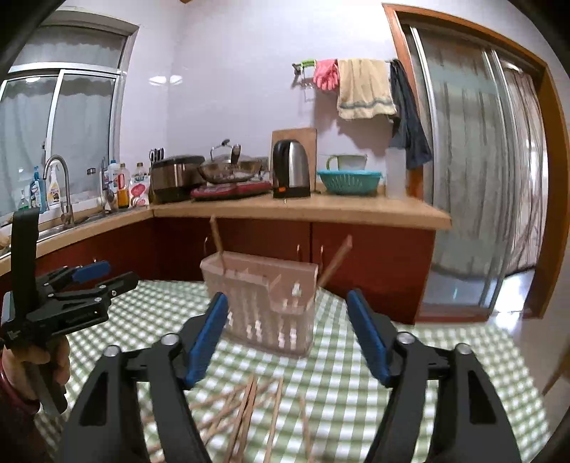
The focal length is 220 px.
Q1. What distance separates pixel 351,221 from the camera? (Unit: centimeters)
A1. 57 centimeters.

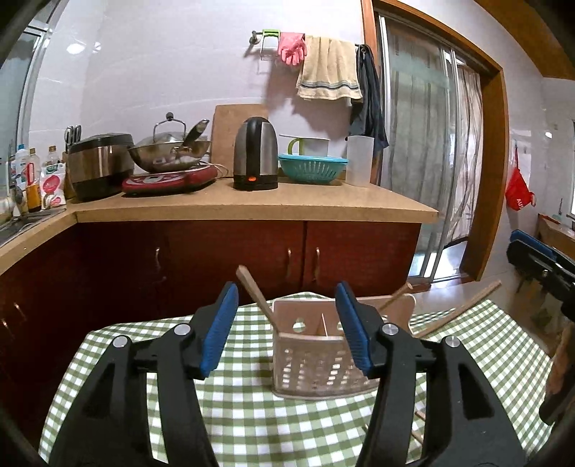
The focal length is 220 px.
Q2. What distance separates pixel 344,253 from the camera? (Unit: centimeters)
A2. 59 centimeters.

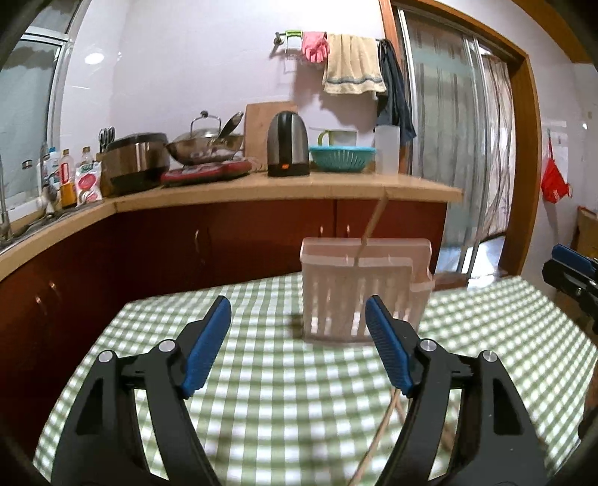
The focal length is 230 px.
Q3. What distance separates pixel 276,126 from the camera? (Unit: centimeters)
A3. 65 centimeters.

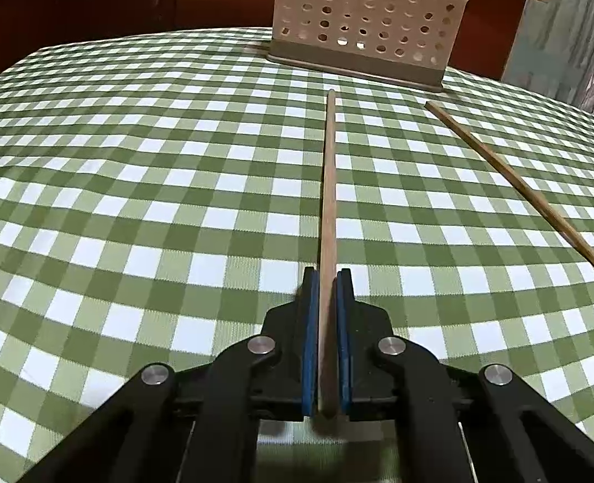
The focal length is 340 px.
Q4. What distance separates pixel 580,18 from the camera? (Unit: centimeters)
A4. 92 centimeters.

